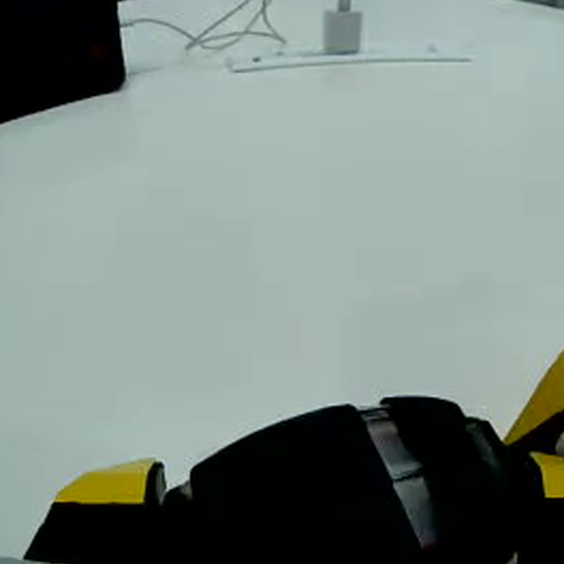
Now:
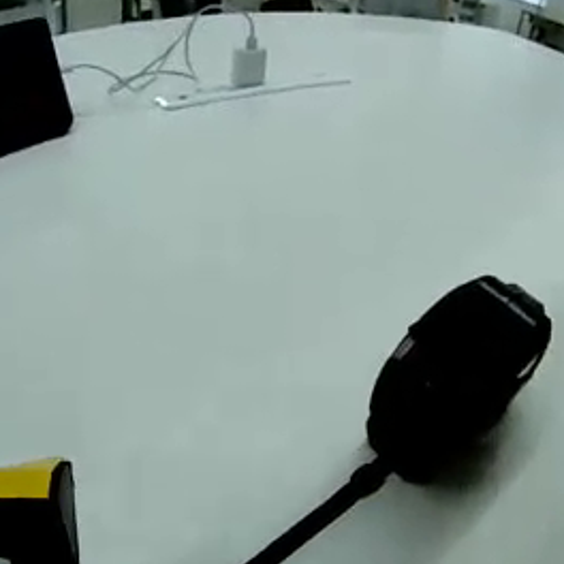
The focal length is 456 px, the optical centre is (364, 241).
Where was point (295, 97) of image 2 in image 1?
[386, 69]
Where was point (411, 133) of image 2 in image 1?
[515, 126]
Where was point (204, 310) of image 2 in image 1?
[130, 310]
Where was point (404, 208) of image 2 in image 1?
[462, 219]
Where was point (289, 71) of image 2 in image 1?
[387, 43]
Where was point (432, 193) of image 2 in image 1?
[510, 205]
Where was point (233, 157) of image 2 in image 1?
[275, 128]
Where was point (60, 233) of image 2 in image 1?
[51, 193]
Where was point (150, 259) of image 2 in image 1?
[113, 236]
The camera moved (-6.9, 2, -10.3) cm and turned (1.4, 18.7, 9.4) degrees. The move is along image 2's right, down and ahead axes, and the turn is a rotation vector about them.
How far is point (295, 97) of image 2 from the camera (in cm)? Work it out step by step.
Same point in image 1: (386, 69)
Lens distortion: too large to triangulate
Depth ≈ 56.9 cm
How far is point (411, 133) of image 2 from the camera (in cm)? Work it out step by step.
Same point in image 1: (515, 126)
Lens distortion: too large to triangulate
Depth ≈ 52.8 cm
